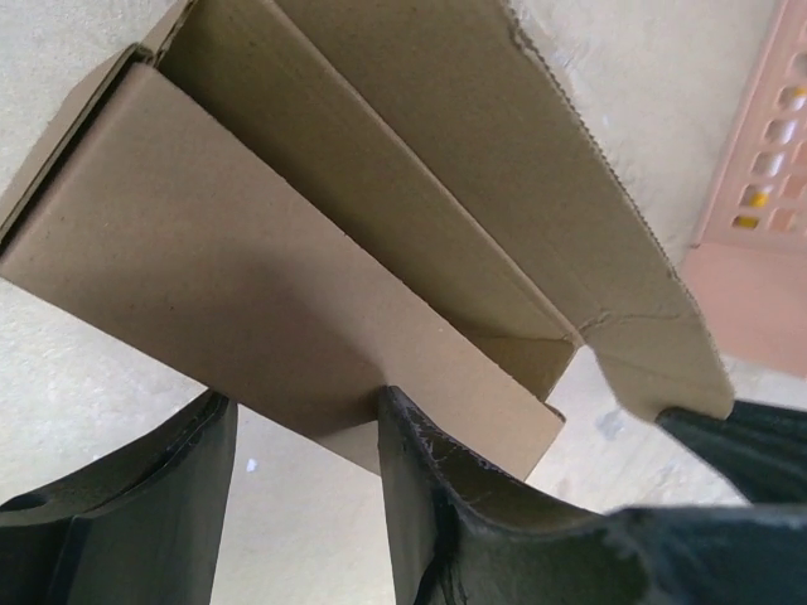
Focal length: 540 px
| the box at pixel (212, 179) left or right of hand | left |
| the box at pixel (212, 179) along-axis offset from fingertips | 1.0 cm |
